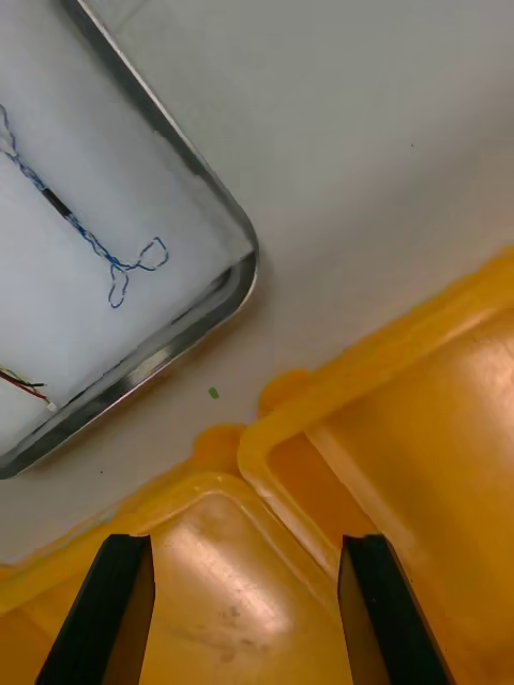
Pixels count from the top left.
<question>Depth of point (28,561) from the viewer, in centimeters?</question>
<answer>34.9 cm</answer>
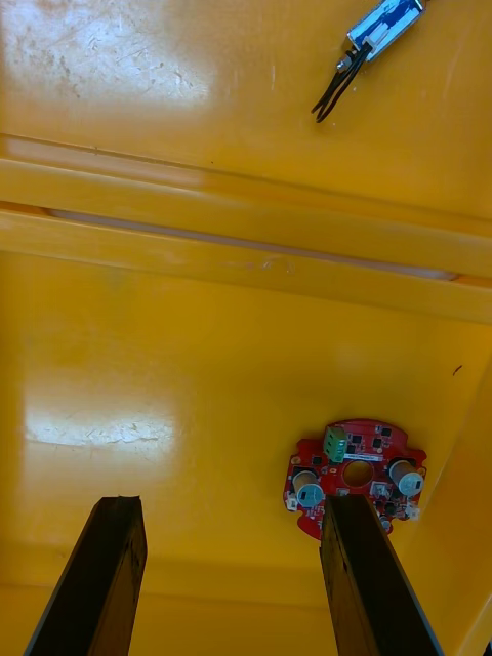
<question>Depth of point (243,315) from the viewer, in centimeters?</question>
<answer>22.5 cm</answer>
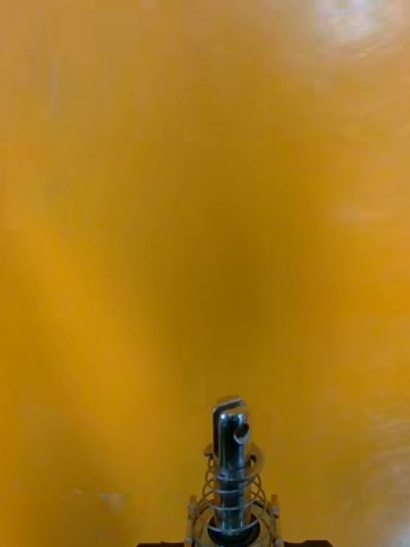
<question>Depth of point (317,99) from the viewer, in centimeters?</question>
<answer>10.7 cm</answer>
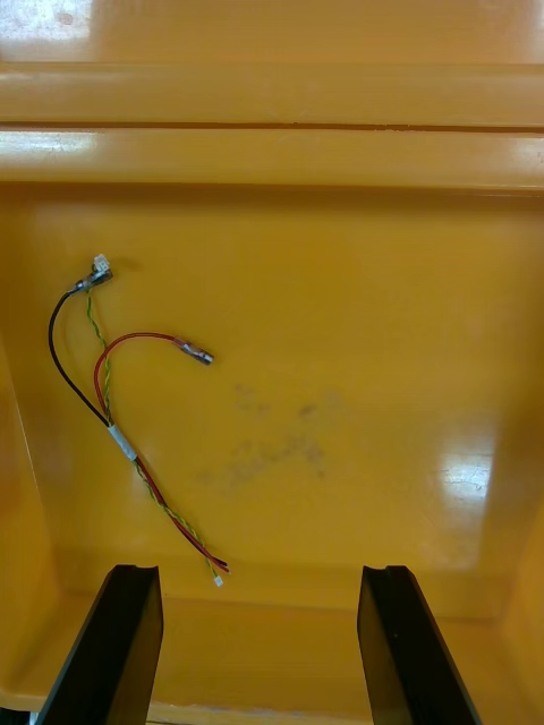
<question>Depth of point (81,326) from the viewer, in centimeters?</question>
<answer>22.6 cm</answer>
